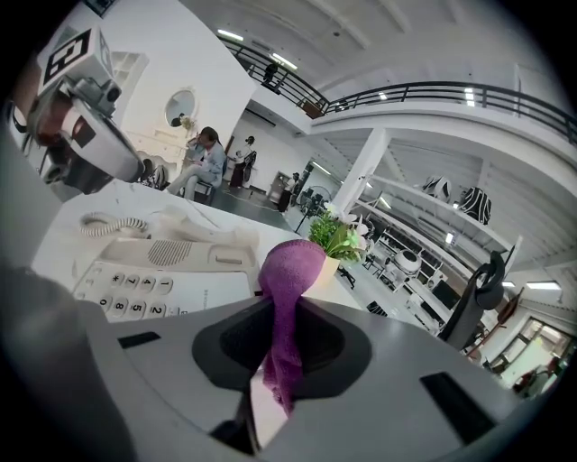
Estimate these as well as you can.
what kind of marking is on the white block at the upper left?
It has a black and white square pattern, like a fiducial marker.
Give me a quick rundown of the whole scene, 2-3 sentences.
A gripper holds a purple cloth over a white table with a corded desk phone and a potted plant on it. Behind it is a large, bright indoor space with a railed upper level, shelving and assorted equipment. A few people are in the background, one of them seated, and another robot arm or gripper-like device with a square marker shows at the upper left.
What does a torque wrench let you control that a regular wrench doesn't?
How tightly a fastener is turned
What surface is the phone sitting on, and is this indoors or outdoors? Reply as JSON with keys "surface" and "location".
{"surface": "white tabletop", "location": "indoors"}
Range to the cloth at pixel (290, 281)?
about 0.3ft
